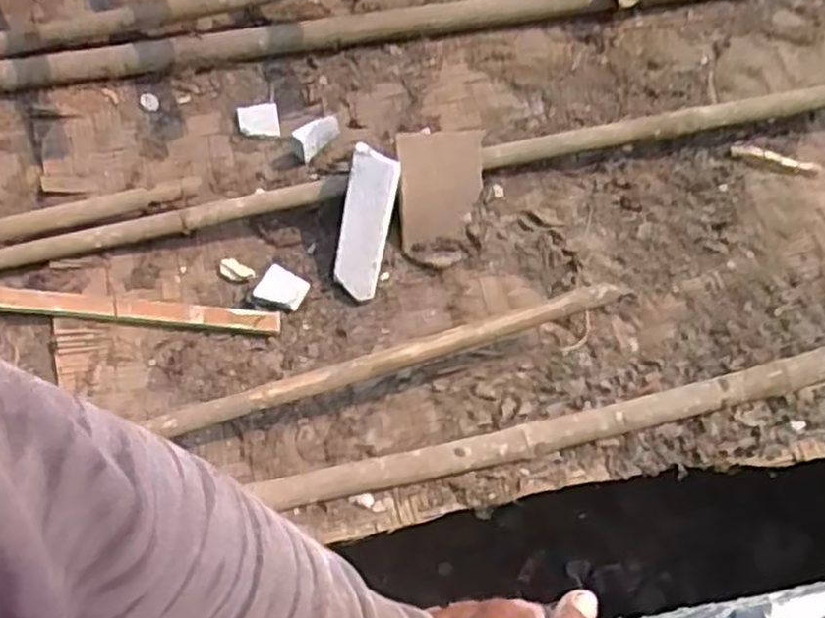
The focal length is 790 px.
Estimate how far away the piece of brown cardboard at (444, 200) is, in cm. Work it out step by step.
Edges: (438, 131), (438, 249)
Actual span ~ 20.9 cm
Apparent span = 249 - 131 = 118 px
Depth = focal length * actual span / apparent span = 790 * 20.9 / 118 = 139.9 cm
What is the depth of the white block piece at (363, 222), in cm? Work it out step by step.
Edges: (379, 152), (352, 297)
Actual span ~ 25.5 cm
Apparent span = sqrt((379 - 352)**2 + (297 - 152)**2) = 147 px
Depth = focal length * actual span / apparent span = 790 * 25.5 / 147 = 137.0 cm
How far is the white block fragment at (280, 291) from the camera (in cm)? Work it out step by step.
Edges: (259, 279), (301, 305)
Actual span ~ 8.7 cm
Apparent span = sqrt((301 - 259)**2 + (305 - 279)**2) = 49 px
Depth = focal length * actual span / apparent span = 790 * 8.7 / 49 = 140.3 cm
